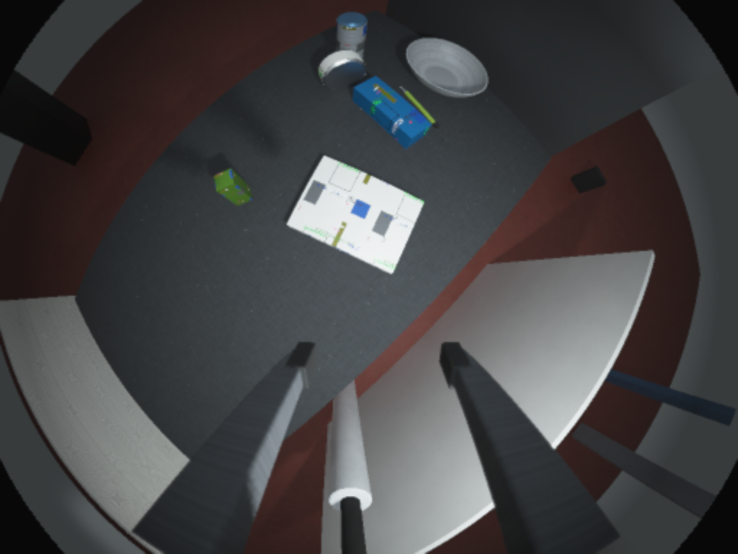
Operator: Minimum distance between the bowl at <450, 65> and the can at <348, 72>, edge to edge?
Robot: 0.085 m
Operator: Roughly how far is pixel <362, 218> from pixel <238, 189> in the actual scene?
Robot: 0.196 m
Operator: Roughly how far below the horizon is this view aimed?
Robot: 84°
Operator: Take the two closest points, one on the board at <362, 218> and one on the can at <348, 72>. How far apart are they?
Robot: 0.151 m
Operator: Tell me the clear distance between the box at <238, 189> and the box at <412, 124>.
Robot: 0.249 m
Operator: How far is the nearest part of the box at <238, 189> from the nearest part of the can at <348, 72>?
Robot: 0.229 m
